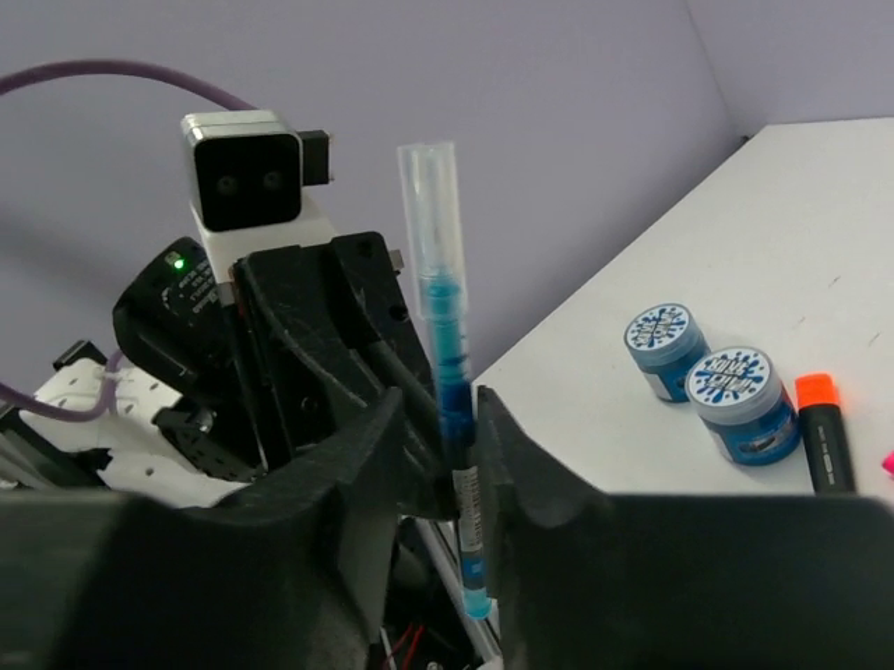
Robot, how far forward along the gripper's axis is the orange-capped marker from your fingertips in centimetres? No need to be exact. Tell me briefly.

12 cm more.

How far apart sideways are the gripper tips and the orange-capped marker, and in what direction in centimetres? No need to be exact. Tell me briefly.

Roughly 27 cm to the right.

